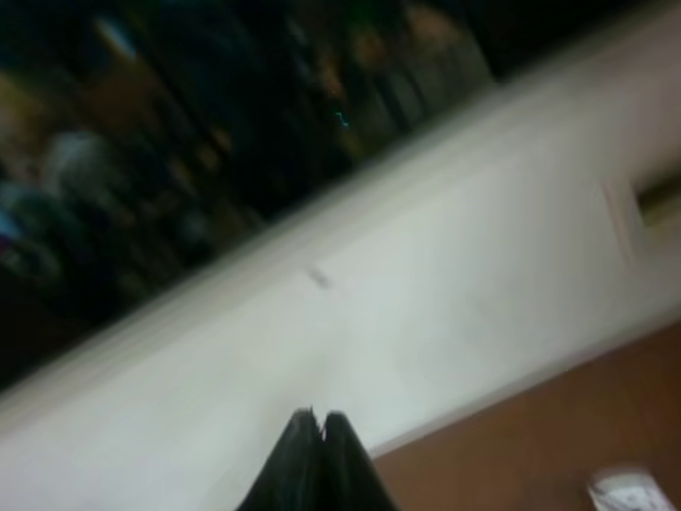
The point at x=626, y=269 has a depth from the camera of 68 centimetres.
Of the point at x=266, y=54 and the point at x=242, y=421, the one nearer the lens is the point at x=266, y=54.
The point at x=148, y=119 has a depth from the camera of 54 centimetres.
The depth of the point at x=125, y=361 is 63 centimetres.
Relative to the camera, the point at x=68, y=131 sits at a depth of 54 centimetres.
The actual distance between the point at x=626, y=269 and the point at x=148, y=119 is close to 64 centimetres.
